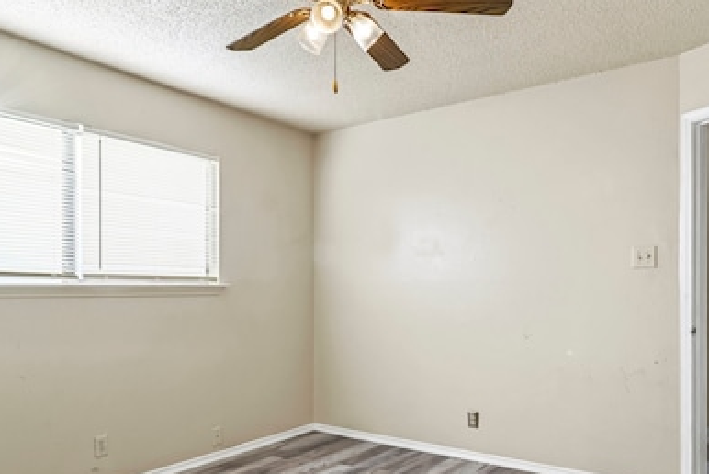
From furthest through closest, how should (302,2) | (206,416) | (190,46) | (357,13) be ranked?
(206,416) → (190,46) → (302,2) → (357,13)

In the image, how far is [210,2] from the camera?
2523mm

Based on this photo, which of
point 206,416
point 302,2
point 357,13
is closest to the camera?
point 357,13

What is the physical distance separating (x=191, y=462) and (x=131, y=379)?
70 cm

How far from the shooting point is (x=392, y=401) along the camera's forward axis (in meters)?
3.99

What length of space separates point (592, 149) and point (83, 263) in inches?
119

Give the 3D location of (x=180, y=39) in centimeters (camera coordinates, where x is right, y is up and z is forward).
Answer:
(-85, 98, 291)

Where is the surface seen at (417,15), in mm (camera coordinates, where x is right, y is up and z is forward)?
(304, 1006, 2564)

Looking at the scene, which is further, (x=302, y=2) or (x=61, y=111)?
(x=61, y=111)

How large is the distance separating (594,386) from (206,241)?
8.85ft

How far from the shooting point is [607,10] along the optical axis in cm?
246

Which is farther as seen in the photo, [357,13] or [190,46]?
[190,46]

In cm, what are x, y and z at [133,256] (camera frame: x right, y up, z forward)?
(-132, -13, 340)

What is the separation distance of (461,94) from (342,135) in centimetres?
116

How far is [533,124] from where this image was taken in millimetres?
3448

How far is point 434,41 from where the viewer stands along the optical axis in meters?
2.82

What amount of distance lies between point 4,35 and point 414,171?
97.1 inches

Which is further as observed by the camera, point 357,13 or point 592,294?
point 592,294

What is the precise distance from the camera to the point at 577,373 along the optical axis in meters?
3.14

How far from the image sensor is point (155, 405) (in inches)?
132

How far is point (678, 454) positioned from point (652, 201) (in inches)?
55.7

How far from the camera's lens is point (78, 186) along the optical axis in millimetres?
3170

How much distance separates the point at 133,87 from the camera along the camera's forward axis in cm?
346
